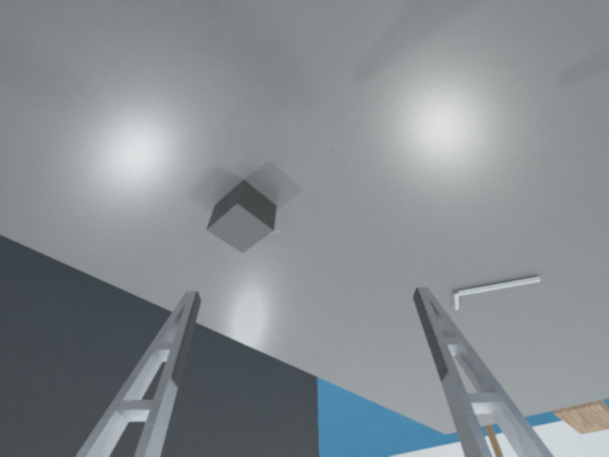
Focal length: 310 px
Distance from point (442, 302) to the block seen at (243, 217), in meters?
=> 0.22 m.
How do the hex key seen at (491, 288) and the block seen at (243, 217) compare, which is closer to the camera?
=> The block.
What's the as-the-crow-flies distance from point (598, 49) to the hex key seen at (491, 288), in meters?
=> 0.20 m.
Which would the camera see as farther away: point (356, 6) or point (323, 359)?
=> Point (323, 359).
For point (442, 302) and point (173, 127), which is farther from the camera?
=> Point (442, 302).
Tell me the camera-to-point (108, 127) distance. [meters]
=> 0.19 m.
